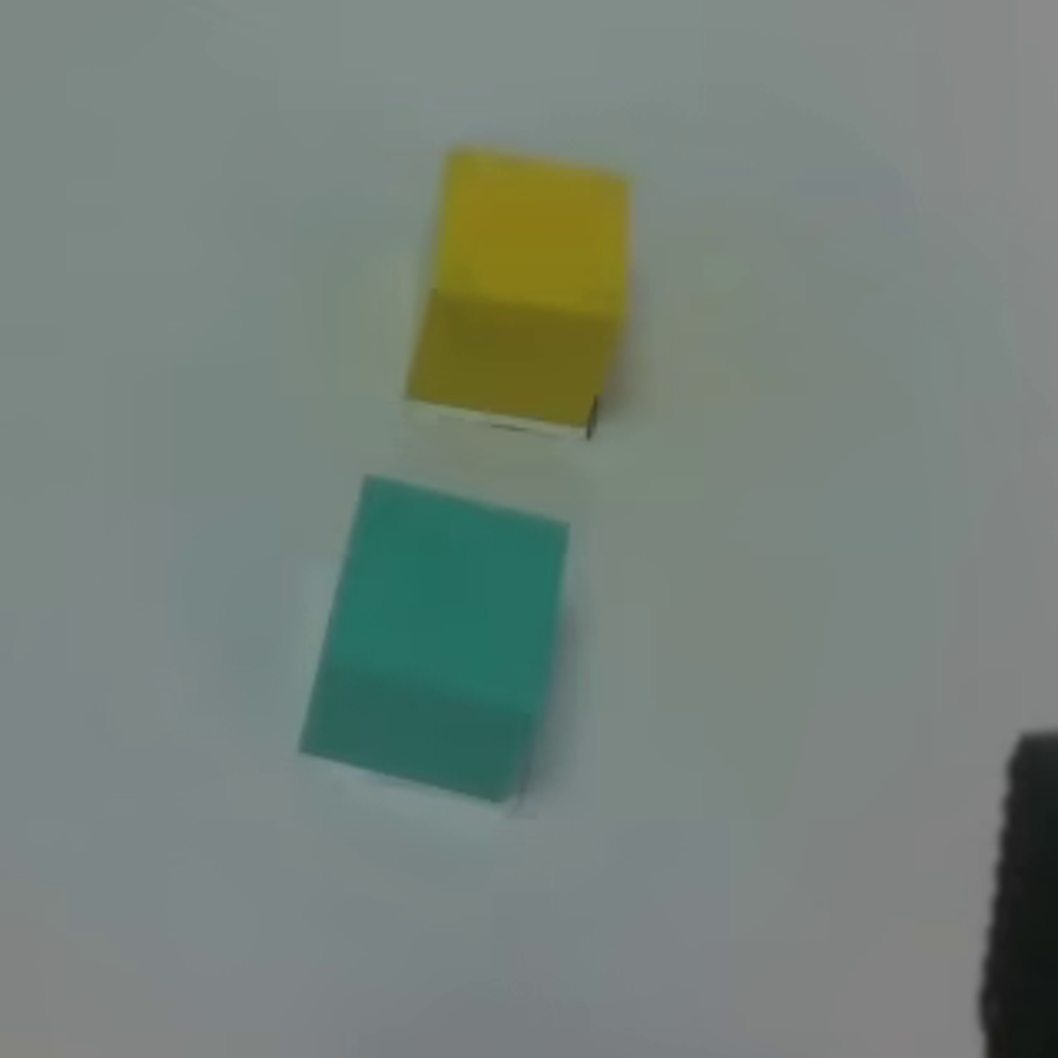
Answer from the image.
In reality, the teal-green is 41 millimeters wide.
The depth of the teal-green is 357 millimeters.
